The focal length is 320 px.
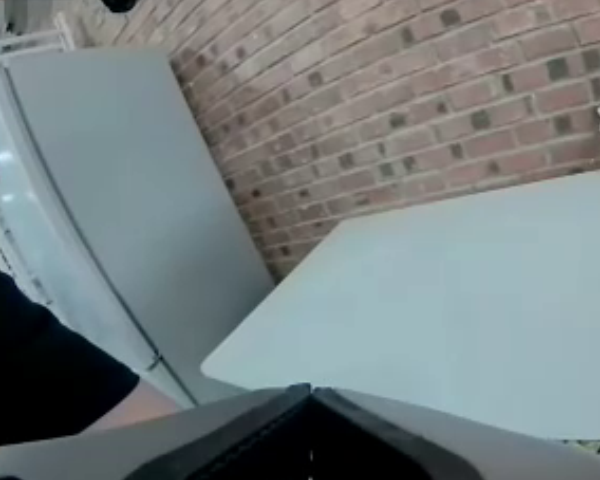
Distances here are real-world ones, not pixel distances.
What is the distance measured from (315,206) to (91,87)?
0.68m

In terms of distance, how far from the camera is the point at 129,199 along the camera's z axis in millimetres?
743

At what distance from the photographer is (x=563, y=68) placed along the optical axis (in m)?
0.47

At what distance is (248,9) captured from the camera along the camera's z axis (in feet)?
2.41

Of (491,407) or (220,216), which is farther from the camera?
(220,216)

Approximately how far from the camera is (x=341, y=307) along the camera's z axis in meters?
0.54

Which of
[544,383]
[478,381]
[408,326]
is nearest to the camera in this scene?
[544,383]

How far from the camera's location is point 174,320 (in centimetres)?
79.6

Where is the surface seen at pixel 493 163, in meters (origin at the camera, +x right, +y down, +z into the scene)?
(0.430, -0.168, 0.635)

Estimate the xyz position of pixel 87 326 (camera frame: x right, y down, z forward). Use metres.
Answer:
(-0.617, 0.254, 0.833)

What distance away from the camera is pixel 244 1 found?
726 millimetres

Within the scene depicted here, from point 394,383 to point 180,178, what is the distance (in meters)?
0.77

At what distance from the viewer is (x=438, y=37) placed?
564 millimetres

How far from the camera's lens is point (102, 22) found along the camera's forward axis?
1.02 m

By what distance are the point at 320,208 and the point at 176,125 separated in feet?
1.62

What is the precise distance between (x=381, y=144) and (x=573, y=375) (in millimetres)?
632

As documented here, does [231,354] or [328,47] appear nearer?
[231,354]

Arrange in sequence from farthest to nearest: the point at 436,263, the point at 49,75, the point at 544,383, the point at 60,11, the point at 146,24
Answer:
the point at 60,11, the point at 146,24, the point at 49,75, the point at 436,263, the point at 544,383

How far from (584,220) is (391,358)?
0.39m

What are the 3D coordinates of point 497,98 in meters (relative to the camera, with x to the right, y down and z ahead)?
(0.410, -0.294, 0.566)

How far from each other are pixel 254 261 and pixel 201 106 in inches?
21.37

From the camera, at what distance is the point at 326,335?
0.49 meters

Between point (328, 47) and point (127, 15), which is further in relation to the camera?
point (127, 15)
